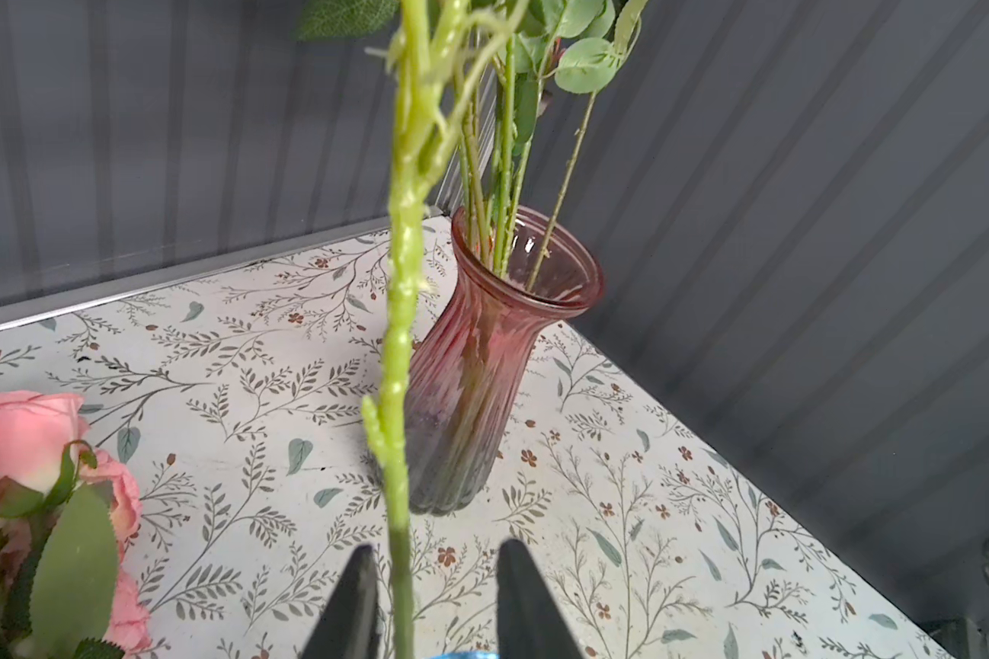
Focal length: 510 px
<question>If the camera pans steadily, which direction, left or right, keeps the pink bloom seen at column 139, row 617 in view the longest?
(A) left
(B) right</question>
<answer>A</answer>
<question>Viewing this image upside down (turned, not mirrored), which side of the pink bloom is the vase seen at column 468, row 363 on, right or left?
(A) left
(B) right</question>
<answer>A</answer>
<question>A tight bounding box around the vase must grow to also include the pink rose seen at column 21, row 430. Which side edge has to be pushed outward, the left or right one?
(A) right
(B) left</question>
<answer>B</answer>
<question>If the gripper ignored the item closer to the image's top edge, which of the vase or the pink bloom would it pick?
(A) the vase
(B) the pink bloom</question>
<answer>B</answer>
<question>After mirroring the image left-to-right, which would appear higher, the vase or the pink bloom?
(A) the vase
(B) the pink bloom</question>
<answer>A</answer>
